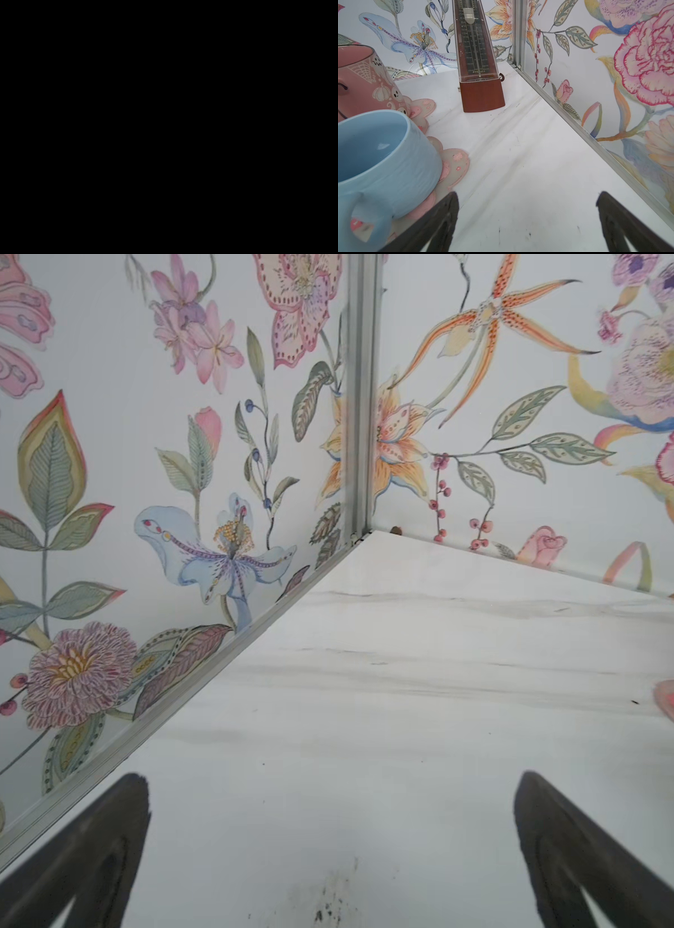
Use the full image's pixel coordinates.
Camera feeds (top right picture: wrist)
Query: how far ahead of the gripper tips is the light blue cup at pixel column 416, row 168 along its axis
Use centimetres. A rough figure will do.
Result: 6 cm
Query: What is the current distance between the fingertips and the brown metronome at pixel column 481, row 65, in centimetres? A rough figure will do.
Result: 25 cm
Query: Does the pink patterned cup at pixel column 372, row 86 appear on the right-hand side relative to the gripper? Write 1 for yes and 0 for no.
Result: 0
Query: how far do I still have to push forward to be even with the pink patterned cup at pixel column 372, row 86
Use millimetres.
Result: 147 mm
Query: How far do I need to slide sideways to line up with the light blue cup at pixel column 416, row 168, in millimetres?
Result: left: 125 mm
